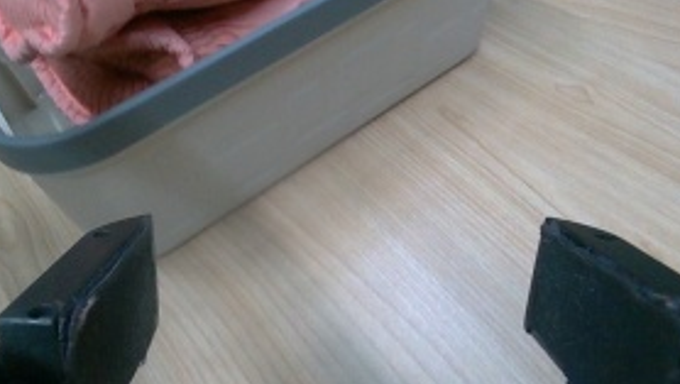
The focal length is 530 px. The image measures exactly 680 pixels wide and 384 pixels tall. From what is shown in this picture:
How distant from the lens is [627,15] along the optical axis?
1.078 feet

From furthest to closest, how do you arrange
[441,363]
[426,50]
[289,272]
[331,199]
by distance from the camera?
[426,50] → [331,199] → [289,272] → [441,363]

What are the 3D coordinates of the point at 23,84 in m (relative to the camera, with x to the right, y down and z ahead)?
(-0.197, -0.067, 0.316)

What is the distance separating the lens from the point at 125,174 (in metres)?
0.196

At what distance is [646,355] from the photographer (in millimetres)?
74

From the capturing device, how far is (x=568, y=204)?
0.802 feet

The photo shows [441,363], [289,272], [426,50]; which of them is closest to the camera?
[441,363]

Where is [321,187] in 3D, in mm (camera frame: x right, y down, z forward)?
(-10, -2, 263)

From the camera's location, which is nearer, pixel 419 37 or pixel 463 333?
pixel 463 333

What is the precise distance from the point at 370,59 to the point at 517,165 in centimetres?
8.5

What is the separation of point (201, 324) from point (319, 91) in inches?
4.51

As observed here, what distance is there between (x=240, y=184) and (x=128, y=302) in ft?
0.543

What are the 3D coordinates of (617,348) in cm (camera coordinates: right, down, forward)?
(4.0, 2.3, 8.0)

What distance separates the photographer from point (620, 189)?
0.812 feet

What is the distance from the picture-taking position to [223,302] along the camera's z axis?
0.737 feet

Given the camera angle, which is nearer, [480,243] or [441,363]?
[441,363]

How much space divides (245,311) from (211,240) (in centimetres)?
4.3

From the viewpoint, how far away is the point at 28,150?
17.4 cm

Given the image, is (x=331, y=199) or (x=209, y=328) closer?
(x=209, y=328)

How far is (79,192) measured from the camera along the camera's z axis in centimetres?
19.3

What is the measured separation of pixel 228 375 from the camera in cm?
20.3

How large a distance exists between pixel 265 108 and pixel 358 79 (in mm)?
53

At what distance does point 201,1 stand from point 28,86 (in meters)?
0.180
